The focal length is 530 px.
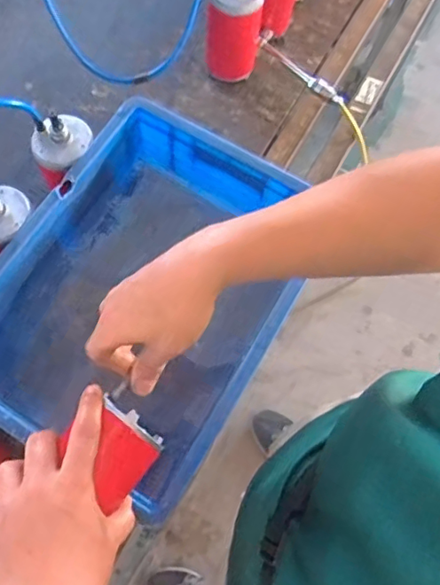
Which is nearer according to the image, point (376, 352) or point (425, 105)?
point (376, 352)

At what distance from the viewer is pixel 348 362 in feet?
4.832

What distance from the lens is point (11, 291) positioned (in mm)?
599

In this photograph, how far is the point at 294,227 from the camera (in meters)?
0.401

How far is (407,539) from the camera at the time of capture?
0.949 feet

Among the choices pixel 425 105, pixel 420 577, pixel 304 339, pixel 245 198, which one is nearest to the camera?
pixel 420 577

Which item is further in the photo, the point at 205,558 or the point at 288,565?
the point at 205,558

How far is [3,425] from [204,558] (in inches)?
37.75

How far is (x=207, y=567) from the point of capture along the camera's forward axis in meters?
1.292

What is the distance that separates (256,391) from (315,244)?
42.47 inches

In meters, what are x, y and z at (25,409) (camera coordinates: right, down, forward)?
(-0.228, 0.137, 0.615)

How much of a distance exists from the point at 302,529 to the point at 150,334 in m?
0.187

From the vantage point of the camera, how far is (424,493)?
292 mm

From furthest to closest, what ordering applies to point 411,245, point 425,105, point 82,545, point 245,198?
point 425,105 → point 245,198 → point 411,245 → point 82,545

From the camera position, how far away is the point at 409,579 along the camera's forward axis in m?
0.277

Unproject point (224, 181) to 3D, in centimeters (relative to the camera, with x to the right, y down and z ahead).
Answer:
(0.6, -14.2, 68.1)

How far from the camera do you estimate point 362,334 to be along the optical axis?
1489 mm

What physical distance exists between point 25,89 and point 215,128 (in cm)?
30.2

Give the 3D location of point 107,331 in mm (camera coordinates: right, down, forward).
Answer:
(-92, 32, 433)

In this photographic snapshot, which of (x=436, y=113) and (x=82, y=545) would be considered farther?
(x=436, y=113)

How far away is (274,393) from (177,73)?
2.965 feet

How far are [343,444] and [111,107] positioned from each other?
0.624 meters

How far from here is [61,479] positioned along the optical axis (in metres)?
0.397
